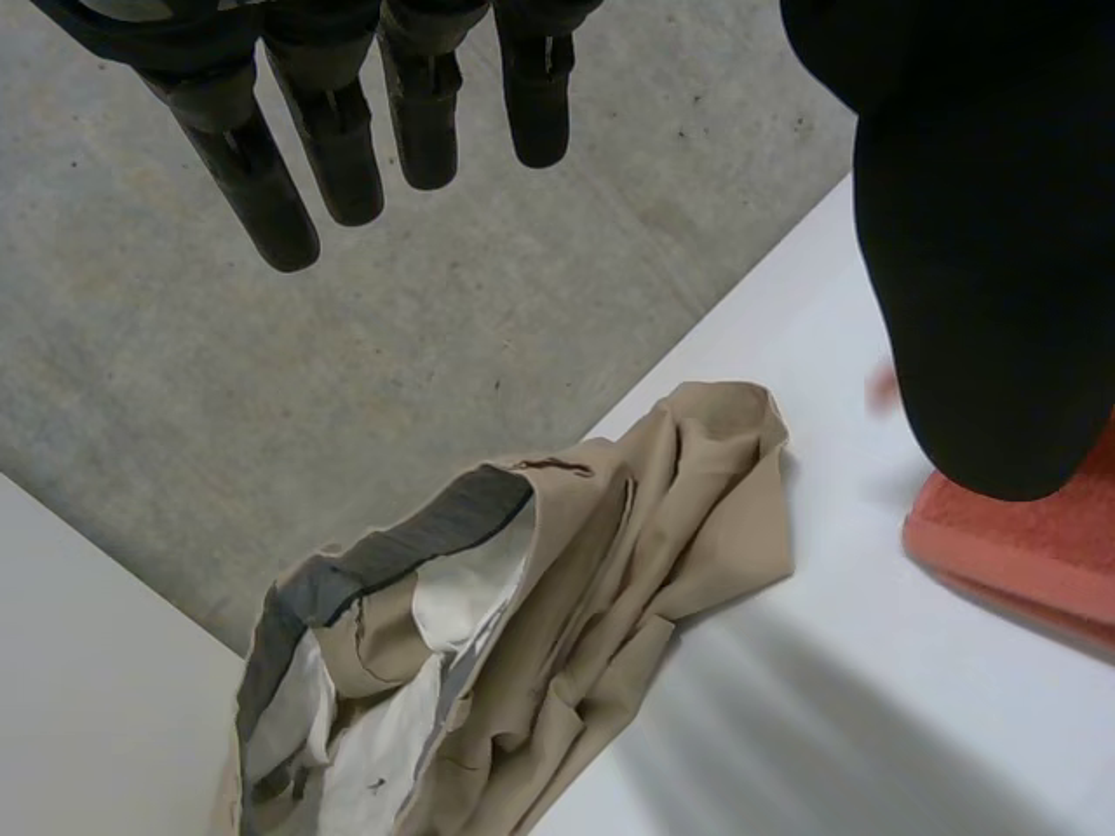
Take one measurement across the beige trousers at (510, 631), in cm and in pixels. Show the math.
Physical span ≈ 14.9 cm
Opposite edges: (436, 495), (585, 769)
Span in the image = √((585 − 436)² + (769 − 495)²) = 312 px
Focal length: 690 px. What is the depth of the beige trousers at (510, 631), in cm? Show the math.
Distance from the camera = focal length × physical span ÷ span in the image = 690 × 14.9 ÷ 312 = 33.0 cm
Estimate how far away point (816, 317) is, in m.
0.51
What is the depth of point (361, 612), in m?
0.46
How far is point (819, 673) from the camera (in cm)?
27.2
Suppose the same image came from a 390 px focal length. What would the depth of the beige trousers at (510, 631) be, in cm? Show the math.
Distance from the camera = focal length × physical span ÷ span in the image = 390 × 14.9 ÷ 312 = 18.6 cm
